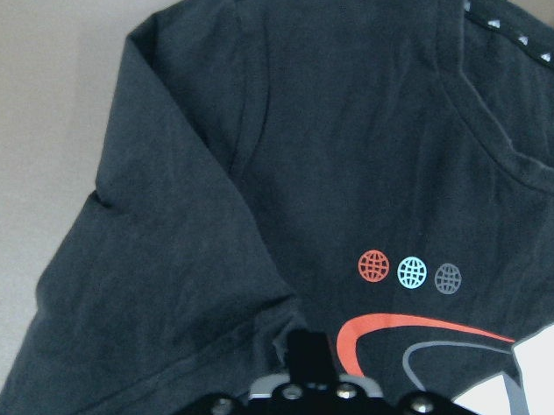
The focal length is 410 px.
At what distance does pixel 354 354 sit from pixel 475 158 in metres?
0.148

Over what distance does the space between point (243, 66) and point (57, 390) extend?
18.8 cm

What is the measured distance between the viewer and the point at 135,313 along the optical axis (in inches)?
7.24

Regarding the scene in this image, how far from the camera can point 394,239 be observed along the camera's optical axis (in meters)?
0.247

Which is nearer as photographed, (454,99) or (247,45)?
(247,45)

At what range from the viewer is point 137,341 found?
0.180 meters

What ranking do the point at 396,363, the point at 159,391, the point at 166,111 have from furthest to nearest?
the point at 396,363
the point at 166,111
the point at 159,391

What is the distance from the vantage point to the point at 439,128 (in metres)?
0.265

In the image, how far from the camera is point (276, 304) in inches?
7.03

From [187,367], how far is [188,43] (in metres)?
0.171

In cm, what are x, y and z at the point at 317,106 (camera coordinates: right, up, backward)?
(2.5, 6.1, -24.6)

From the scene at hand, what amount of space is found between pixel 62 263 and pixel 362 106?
0.188 meters

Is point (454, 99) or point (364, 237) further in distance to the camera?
point (454, 99)

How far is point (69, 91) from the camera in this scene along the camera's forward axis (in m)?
0.217

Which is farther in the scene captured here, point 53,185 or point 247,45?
point 247,45

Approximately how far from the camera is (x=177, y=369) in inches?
6.92

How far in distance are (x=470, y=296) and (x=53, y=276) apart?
0.753 ft

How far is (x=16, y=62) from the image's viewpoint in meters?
0.213

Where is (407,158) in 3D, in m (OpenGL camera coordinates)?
(0.082, 0.031, -0.259)

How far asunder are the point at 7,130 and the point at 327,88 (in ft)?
0.583

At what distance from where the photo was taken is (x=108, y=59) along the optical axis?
222 mm

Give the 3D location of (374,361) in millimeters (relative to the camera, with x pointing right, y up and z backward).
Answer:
(55, -87, -229)

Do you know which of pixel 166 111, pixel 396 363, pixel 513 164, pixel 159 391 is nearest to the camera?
pixel 159 391
